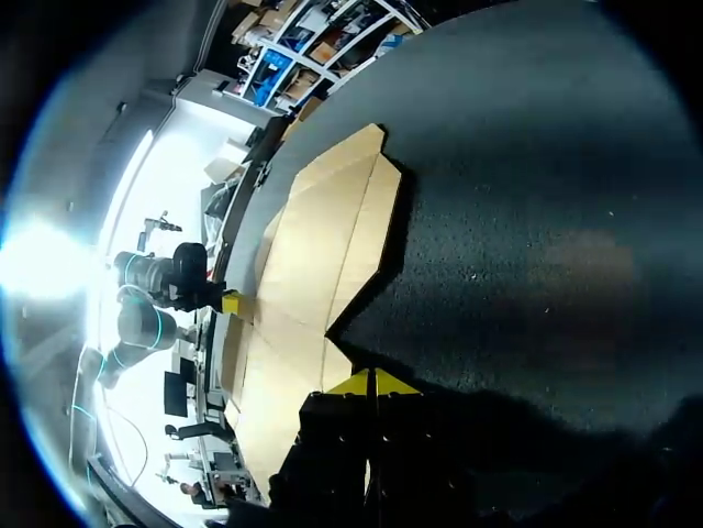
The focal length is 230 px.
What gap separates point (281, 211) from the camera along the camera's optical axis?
302 millimetres

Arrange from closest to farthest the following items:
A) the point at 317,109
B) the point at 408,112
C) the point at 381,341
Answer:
the point at 381,341
the point at 408,112
the point at 317,109

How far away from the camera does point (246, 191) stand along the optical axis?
66.08 inches

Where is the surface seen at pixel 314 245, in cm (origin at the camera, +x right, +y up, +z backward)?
(-4.5, 3.1, -19.0)

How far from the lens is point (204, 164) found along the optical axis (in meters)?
2.34

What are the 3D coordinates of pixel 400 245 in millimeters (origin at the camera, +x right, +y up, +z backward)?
(17, 19, -121)

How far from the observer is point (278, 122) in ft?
5.51

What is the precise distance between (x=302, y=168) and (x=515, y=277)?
1.085ft

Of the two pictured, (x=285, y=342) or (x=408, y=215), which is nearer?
(x=408, y=215)

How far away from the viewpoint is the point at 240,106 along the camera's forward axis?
2.28m

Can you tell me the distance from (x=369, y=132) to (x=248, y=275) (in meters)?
0.32

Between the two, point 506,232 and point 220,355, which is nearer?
point 506,232

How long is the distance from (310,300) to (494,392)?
136mm

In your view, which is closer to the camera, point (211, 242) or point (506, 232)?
point (506, 232)

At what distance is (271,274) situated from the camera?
0.26m

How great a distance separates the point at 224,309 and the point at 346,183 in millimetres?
261

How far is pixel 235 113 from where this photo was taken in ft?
7.48

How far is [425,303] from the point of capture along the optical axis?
100mm

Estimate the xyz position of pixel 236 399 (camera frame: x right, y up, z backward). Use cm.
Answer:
(-19.8, -17.7, -27.4)

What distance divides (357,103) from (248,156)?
269.7cm

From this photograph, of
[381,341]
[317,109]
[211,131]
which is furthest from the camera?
[211,131]

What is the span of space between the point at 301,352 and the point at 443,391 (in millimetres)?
112

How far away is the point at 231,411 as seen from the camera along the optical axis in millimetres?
280
